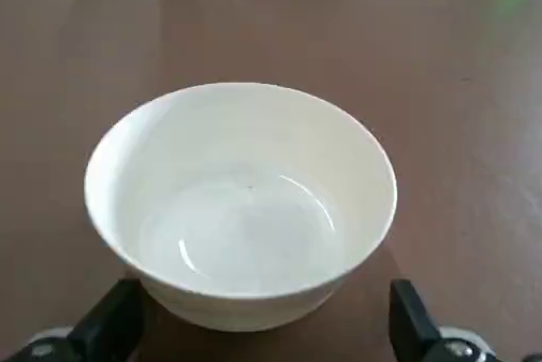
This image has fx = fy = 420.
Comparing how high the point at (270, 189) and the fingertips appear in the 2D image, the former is higher.
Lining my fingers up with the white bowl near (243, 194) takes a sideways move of 0.017 m to the left.
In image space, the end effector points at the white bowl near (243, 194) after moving up.
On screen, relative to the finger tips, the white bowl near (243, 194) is higher.
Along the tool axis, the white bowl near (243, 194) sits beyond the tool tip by 0.057 m.
